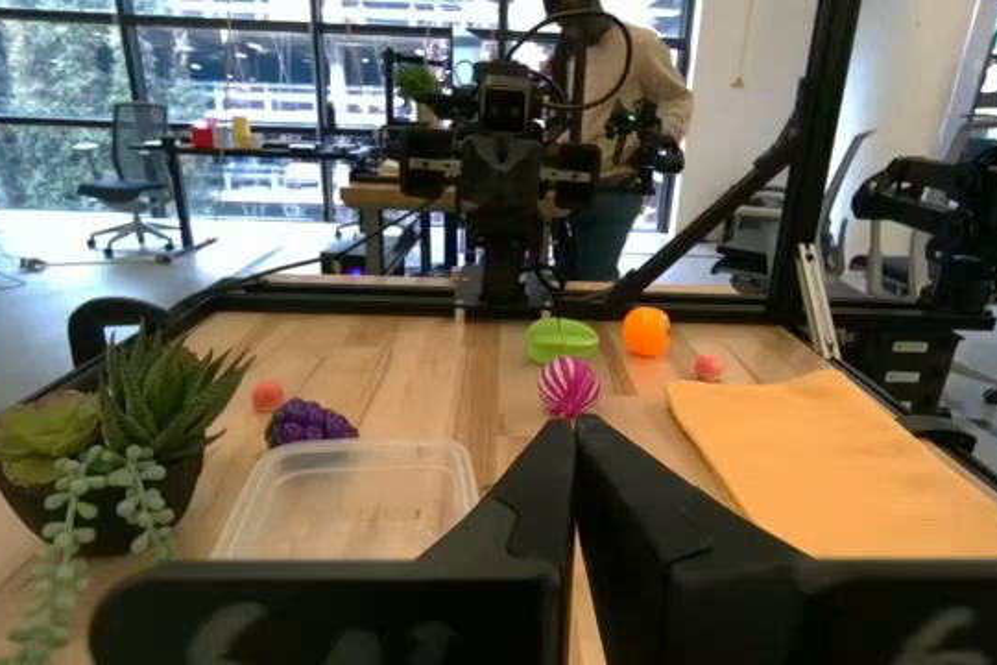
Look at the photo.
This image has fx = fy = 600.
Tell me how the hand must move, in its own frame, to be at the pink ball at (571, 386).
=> Right by 3.6 cm, down by 15.3 cm, forward by 35.9 cm.
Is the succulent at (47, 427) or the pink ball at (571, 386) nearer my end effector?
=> The succulent.
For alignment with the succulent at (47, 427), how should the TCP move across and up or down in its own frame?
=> Left by 26.2 cm, down by 9.8 cm.
